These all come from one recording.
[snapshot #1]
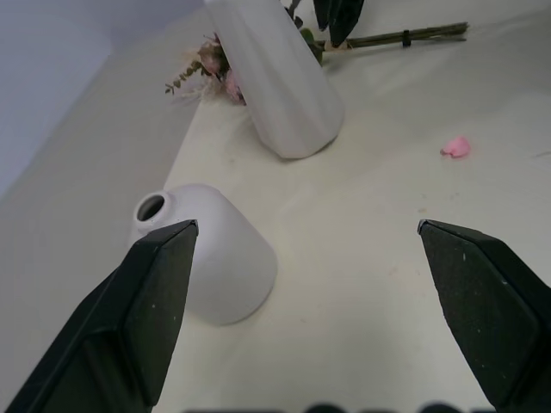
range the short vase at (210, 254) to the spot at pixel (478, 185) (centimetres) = 17.8
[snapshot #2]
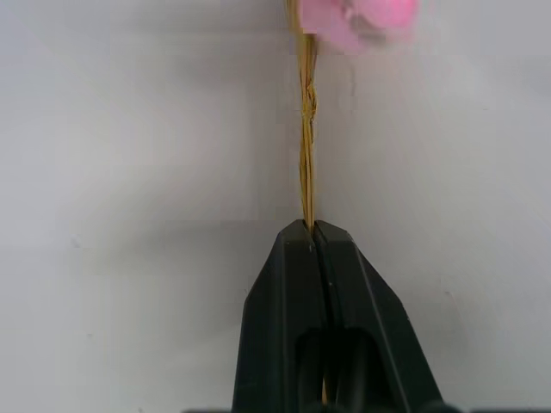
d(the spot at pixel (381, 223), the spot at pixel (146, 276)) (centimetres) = 7.6
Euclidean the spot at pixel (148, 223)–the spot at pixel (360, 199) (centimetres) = 6.8
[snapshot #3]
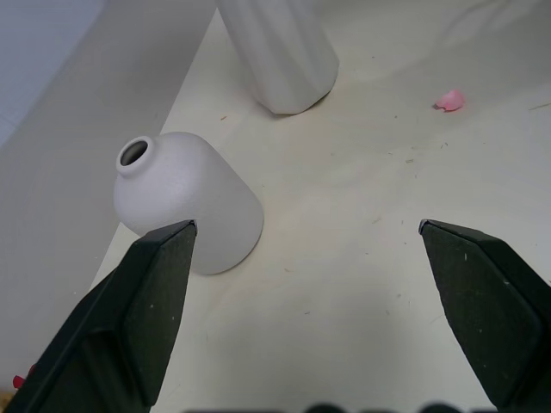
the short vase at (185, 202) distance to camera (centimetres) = 19.3
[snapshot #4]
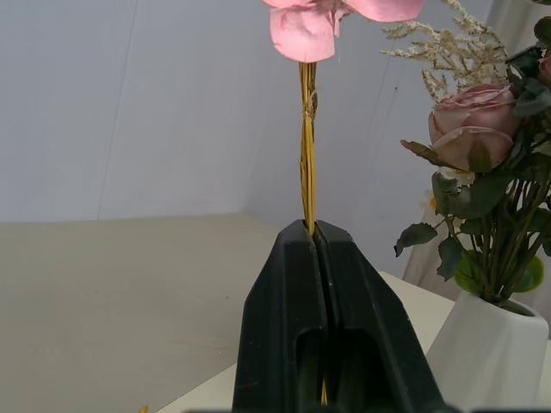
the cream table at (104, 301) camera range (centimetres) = 36.4
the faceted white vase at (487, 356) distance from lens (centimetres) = 18.8
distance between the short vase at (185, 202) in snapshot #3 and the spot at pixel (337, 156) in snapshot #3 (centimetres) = 12.3
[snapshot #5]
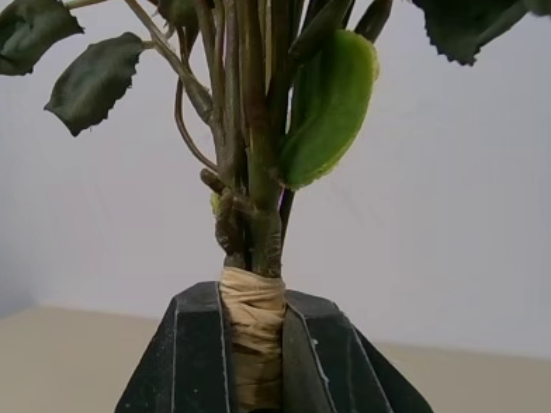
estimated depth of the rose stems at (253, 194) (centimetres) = 9.3
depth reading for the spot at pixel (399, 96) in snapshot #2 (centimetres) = 11.3
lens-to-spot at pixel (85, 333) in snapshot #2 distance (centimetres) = 10.7
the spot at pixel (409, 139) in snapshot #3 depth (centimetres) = 23.8
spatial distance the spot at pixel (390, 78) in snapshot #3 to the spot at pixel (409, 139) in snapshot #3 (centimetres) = 6.9
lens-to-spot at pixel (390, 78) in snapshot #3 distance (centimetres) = 27.5
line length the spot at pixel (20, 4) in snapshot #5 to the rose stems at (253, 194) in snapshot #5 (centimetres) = 7.2
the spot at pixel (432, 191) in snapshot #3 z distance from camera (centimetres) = 21.0
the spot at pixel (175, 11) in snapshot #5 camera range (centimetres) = 10.4
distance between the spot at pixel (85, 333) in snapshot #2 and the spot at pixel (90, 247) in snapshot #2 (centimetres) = 2.8
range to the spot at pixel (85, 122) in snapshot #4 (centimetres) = 52.9
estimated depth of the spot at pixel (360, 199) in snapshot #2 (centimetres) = 10.8
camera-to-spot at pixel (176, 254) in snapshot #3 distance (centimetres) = 8.8
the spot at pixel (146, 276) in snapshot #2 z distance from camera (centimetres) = 10.7
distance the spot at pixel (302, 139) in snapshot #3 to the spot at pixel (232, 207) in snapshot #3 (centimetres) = 9.6
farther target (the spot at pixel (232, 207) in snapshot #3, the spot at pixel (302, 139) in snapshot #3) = spot at pixel (302, 139) in snapshot #3
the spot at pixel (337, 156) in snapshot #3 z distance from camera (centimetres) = 25.7
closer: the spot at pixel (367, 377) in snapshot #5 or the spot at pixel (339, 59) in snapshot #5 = spot at pixel (367, 377) in snapshot #5
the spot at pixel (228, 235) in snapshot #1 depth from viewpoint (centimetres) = 21.0
